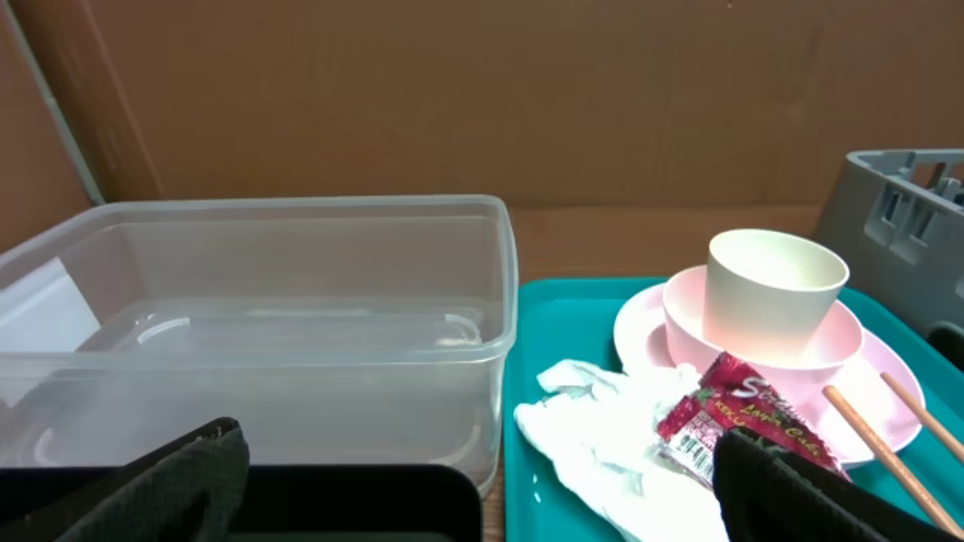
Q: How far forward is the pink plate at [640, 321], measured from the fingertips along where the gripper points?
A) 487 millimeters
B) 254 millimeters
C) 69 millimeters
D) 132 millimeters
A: B) 254 millimeters
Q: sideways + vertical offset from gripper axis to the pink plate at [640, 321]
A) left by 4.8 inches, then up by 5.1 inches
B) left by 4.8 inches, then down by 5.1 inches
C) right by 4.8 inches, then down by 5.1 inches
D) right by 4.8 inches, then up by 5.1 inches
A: C) right by 4.8 inches, then down by 5.1 inches
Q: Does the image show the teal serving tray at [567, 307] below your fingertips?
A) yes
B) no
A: B) no
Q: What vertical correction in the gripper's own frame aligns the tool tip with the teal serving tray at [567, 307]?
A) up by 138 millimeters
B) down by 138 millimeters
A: B) down by 138 millimeters
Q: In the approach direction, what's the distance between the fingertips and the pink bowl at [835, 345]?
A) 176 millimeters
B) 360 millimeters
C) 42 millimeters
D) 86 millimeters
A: A) 176 millimeters
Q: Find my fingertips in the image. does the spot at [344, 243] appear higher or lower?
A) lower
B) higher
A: B) higher
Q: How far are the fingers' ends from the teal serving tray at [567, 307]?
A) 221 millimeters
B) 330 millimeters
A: B) 330 millimeters
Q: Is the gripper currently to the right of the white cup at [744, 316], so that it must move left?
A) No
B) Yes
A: A) No
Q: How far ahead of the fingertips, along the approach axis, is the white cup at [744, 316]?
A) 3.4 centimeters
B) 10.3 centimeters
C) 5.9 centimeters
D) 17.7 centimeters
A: D) 17.7 centimeters
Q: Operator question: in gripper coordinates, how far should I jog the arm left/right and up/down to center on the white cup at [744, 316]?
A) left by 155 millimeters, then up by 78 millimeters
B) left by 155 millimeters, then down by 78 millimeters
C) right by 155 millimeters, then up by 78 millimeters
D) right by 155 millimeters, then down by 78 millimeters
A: D) right by 155 millimeters, then down by 78 millimeters
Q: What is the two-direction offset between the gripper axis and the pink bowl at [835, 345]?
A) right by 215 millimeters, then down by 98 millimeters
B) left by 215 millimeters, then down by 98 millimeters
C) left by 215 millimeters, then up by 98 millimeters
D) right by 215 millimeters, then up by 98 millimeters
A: A) right by 215 millimeters, then down by 98 millimeters
